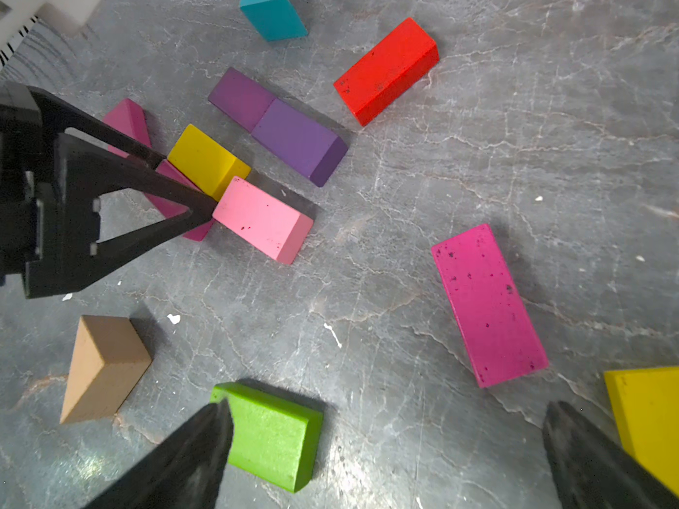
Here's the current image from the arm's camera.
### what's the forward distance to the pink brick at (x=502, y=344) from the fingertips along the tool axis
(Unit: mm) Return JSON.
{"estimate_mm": 39}

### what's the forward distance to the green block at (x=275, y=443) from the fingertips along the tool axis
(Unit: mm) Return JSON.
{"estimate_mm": 35}

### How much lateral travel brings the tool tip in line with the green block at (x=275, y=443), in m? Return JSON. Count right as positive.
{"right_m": -0.05}

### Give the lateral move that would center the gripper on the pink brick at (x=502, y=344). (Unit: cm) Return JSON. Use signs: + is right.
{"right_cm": 5}

